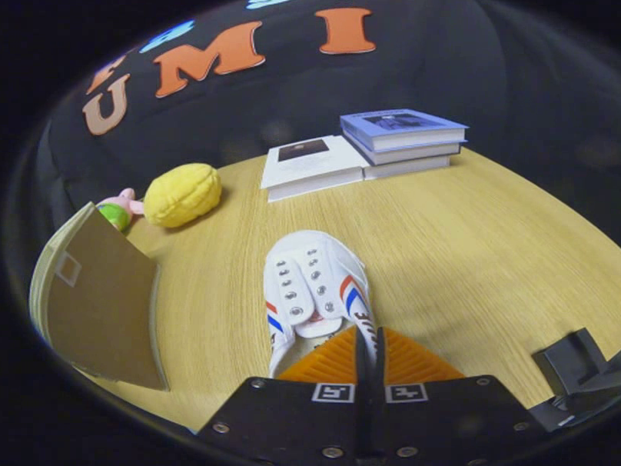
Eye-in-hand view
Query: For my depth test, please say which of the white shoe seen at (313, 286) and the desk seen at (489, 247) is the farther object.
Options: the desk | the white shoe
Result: the desk
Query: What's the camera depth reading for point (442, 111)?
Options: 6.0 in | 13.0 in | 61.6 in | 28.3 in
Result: 28.3 in
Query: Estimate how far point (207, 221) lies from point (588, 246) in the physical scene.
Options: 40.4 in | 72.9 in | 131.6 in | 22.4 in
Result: 22.4 in
